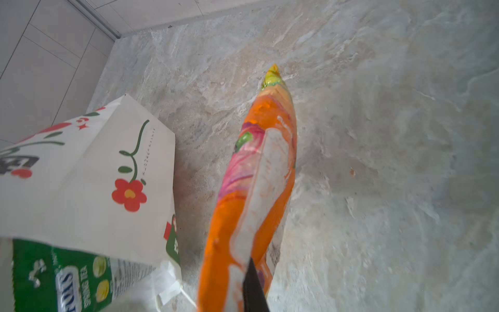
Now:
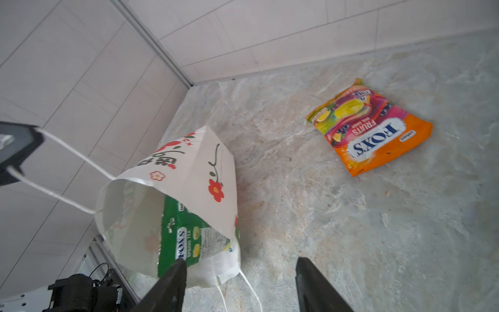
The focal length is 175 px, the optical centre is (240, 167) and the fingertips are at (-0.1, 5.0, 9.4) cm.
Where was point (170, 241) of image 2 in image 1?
[38, 300]
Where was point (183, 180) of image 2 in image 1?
[49, 194]
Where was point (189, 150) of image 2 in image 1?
[78, 138]
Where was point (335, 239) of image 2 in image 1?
[296, 233]
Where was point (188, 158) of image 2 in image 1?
[71, 151]
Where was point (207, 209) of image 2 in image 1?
[108, 230]
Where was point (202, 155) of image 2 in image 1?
[106, 143]
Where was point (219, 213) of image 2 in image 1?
[135, 227]
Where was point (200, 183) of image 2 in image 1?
[96, 190]
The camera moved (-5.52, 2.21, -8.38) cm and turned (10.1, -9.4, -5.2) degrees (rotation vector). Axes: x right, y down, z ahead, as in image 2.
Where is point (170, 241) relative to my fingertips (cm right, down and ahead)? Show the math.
Same point in image 1: (38, 300)
Lens distortion: small
Without the rotation = (38, 300) rotated by (-10.1, 9.4, 5.2) degrees = (62, 308)
Shift in x = 62 - 170 = -108 px
Pixels from centre = 62 - 240 = -178 px
Depth = (focal length × move right - pixels from centre × move ahead) / shift = (175 × (-5.52) - (-178) × (-8.38)) / (-108) = (-966 - 1491.64) / (-108) = -2457.64 / (-108) = 22.8 cm
Right of the camera ≈ -9.1 cm
Down from the camera ≈ 9.0 cm
From the fingertips = (right, down, depth) - fingertips = (-9.1, 9.0, 22.8) - (-0.1, 5.0, 9.4) = (-9.0, 4.0, 13.4) cm
Is that point where the fingertips would close? no
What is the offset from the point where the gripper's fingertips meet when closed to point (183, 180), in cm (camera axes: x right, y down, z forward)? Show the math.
Same point in image 1: (49, 194)
Lens distortion: small
Without the rotation = (49, 194) rotated by (-10.1, 9.4, 5.2) degrees = (95, 206)
Shift in x = 95 - 183 = -88 px
Pixels from centre = 95 - 240 = -145 px
Depth = (focal length × move right - pixels from centre × move ahead) / shift = (175 × (-5.52) - (-145) × (-8.38)) / (-88) = (-966 - 1215.1) / (-88) = -2181.1 / (-88) = 24.8 cm
Right of the camera = (x - centre x) × depth / focal length = (183 - 240) × 24.8 / 175 = -8.1 cm
Down from the camera = (y - centre y) × depth / focal length = (180 - 167) × 24.8 / 175 = 1.8 cm
From the fingertips = (right, down, depth) - fingertips = (-8.1, 1.8, 24.8) - (-0.1, 5.0, 9.4) = (-8.0, -3.2, 15.4) cm
Is that point where the fingertips would close? no
